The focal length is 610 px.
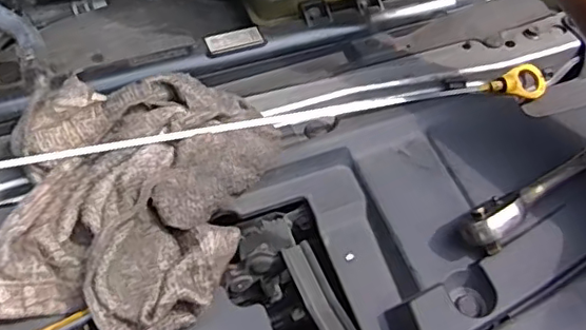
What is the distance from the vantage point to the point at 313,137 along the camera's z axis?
479 millimetres

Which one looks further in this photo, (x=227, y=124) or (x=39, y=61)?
(x=39, y=61)

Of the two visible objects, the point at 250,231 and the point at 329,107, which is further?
the point at 329,107

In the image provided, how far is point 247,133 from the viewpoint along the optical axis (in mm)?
432

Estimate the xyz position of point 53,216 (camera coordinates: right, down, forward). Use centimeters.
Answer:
(-14.9, 3.2, 41.5)

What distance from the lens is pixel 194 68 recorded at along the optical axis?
0.512 metres

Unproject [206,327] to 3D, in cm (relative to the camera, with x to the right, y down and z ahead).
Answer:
(-5.4, 10.4, 41.2)

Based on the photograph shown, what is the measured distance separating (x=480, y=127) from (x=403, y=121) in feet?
0.208

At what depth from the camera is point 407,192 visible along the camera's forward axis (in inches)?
17.63

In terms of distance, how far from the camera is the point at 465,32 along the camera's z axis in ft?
1.789

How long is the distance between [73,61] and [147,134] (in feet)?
0.561

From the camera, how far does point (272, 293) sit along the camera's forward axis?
1.524 feet

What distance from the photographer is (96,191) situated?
413 mm

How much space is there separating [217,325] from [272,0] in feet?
1.013

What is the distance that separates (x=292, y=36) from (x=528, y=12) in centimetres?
22.5

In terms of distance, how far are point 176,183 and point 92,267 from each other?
2.70 inches

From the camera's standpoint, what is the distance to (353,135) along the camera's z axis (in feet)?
1.558

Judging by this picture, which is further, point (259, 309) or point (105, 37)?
point (105, 37)

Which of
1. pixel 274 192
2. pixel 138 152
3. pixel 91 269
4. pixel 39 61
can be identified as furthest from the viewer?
pixel 39 61

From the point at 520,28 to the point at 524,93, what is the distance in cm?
7.1

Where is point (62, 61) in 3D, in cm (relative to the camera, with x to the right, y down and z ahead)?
(-19.5, -9.0, 55.7)

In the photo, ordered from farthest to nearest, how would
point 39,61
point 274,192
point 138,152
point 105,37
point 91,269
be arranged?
point 105,37 > point 39,61 > point 274,192 > point 138,152 > point 91,269

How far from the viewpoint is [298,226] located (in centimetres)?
47.1
